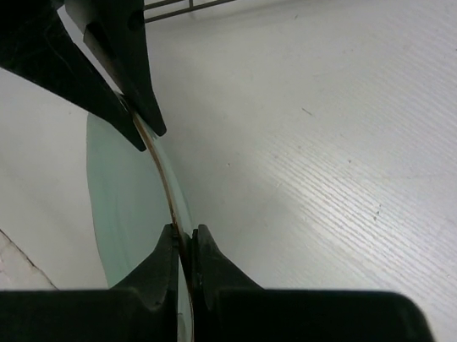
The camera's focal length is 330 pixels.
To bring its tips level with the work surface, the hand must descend 13.4 cm.
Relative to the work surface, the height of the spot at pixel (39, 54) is 19.1 cm.
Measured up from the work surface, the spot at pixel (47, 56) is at 18.8 cm.
